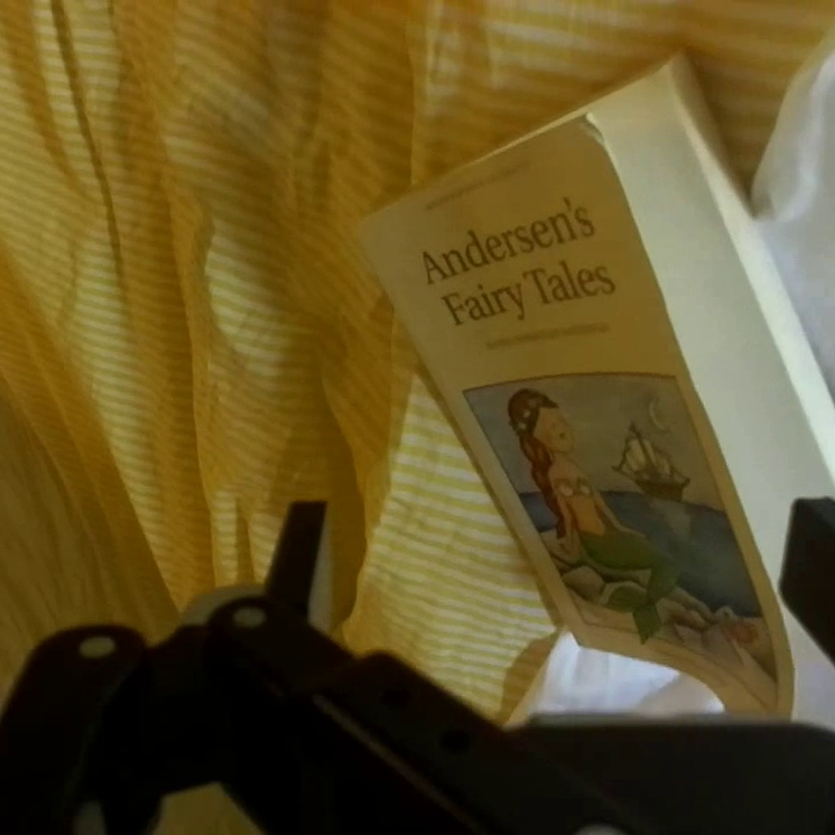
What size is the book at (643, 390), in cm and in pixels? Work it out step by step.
Actual span ≈ 17.8 cm
Edge pixels: (517, 139), (794, 687)
Span in pixels = √((794 − 517)² + (687 − 139)²) = 614 px
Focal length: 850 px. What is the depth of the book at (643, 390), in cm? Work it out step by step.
Depth = focal length × actual span ÷ span in pixels = 850 × 17.8 ÷ 614 = 24.6 cm
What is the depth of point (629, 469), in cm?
27.1
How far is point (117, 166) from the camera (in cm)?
50.1
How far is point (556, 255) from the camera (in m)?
0.245
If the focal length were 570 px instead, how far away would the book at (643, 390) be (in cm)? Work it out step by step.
Depth = focal length × actual span ÷ span in pixels = 570 × 17.8 ÷ 614 = 16.5 cm
